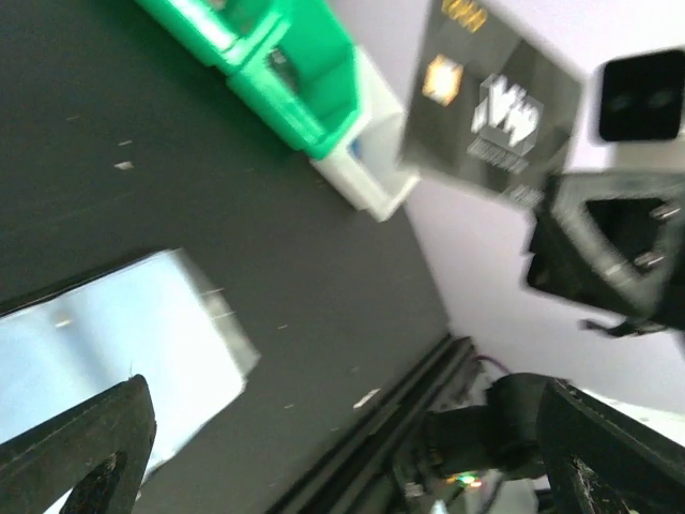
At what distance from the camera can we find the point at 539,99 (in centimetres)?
14.3

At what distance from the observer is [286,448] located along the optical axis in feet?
0.95

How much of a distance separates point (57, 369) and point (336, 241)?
0.31 meters

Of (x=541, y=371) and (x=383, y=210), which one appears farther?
(x=541, y=371)

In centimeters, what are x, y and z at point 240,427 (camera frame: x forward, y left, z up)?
(26.3, 6.5, -10.5)

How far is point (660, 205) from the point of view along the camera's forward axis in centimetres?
17.5

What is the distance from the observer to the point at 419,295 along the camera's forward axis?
606 mm

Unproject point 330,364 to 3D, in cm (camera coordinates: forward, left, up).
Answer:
(36.7, 1.2, -9.1)

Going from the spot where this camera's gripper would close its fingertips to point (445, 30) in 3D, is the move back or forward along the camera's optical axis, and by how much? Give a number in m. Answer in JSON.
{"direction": "forward", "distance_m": 0.021}

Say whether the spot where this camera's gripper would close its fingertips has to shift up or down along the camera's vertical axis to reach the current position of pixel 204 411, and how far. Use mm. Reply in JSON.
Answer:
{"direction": "down", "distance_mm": 50}

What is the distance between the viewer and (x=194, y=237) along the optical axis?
0.947 feet

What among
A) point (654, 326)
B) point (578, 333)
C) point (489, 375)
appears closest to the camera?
point (654, 326)

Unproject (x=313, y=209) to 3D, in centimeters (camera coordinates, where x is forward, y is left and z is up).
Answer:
(44.0, 3.2, 5.3)

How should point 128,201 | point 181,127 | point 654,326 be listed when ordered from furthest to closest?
1. point 181,127
2. point 128,201
3. point 654,326

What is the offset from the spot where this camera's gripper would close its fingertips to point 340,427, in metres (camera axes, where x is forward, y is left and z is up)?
(0.252, 0.003, -0.106)

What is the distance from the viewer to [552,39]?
636 millimetres

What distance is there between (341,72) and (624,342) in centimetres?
56.7

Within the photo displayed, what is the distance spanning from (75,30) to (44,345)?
0.685ft

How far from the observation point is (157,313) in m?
0.23

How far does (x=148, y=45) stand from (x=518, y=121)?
0.30 m

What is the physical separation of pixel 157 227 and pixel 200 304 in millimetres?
61

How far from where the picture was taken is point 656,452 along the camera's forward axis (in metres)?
0.06

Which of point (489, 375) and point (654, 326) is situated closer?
point (654, 326)

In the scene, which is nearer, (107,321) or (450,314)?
(107,321)

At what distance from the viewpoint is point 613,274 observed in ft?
0.53

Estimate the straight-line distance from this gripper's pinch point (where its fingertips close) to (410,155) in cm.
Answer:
6.8

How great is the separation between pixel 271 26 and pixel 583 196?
0.30 meters
